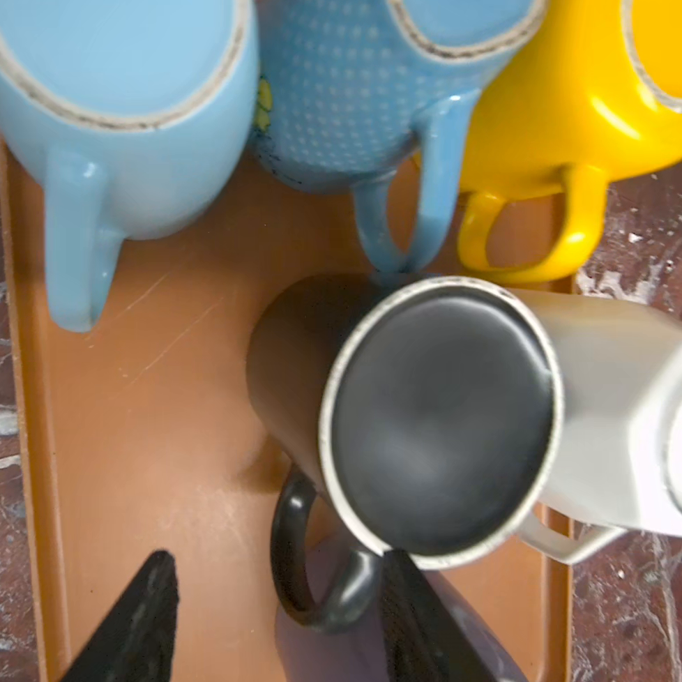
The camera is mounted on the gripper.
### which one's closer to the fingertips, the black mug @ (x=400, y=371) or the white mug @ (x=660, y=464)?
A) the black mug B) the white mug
A) the black mug

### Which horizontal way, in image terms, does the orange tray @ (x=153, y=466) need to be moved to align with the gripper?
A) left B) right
B) right

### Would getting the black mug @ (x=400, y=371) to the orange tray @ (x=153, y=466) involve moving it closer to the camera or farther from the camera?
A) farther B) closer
A) farther

